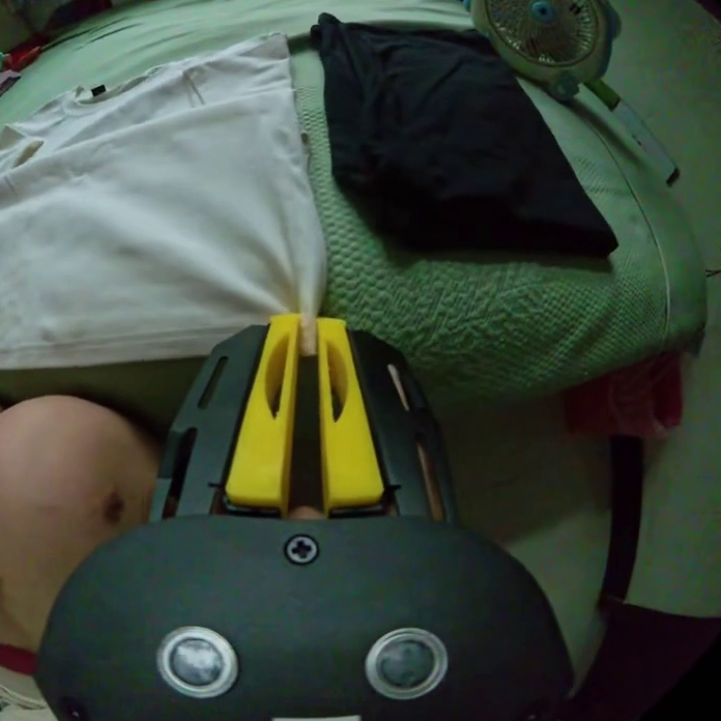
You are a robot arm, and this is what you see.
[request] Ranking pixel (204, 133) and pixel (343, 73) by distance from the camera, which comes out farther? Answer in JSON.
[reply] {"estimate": "pixel (343, 73)"}
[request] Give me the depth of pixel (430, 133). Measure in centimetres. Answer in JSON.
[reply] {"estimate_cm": 19.9}
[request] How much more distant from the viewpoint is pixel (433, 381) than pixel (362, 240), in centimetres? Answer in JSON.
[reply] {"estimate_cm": 2.7}
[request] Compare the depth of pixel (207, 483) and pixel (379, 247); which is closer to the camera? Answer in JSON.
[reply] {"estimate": "pixel (207, 483)"}
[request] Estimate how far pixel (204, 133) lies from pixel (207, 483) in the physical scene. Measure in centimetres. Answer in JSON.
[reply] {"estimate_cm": 25.4}
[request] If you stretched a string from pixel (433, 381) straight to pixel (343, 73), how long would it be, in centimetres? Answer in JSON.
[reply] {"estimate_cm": 30.4}
